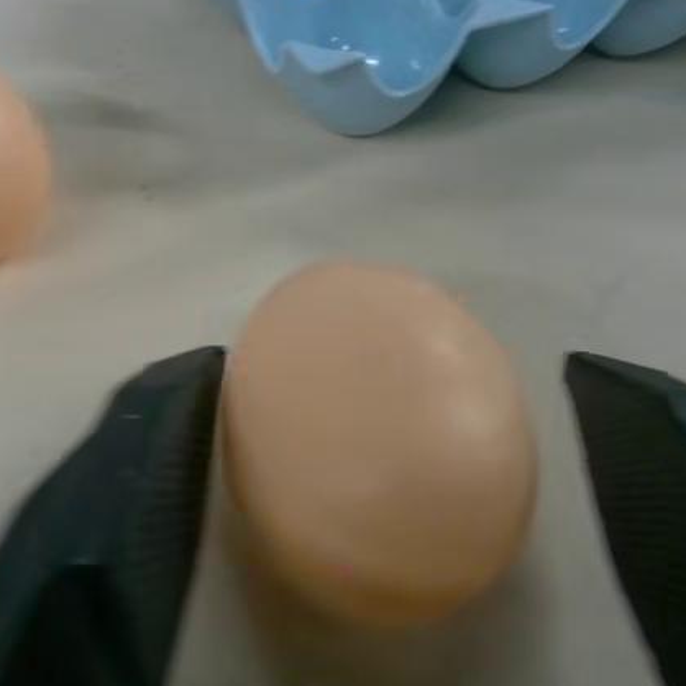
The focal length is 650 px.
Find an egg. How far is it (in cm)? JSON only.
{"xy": [379, 435], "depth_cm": 7.6}
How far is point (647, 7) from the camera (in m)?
0.166
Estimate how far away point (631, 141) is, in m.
0.172
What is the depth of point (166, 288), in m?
0.129
